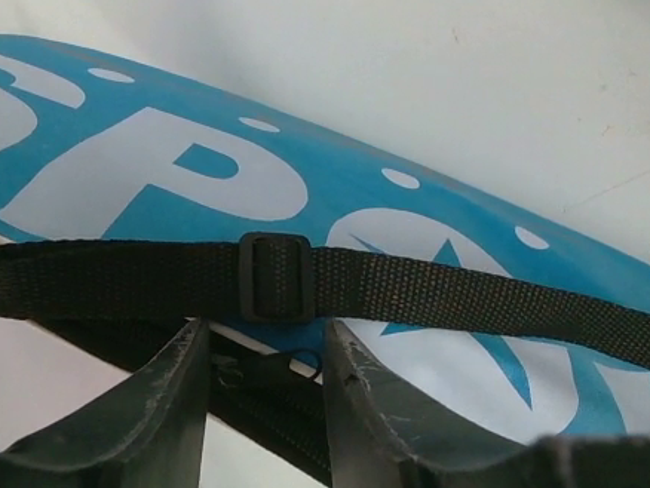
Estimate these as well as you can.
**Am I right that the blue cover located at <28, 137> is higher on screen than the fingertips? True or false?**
true

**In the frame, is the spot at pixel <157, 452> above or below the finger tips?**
below

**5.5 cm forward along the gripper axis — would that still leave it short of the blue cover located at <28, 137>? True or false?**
true

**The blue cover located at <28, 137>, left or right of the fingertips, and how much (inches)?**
3.0 to the left

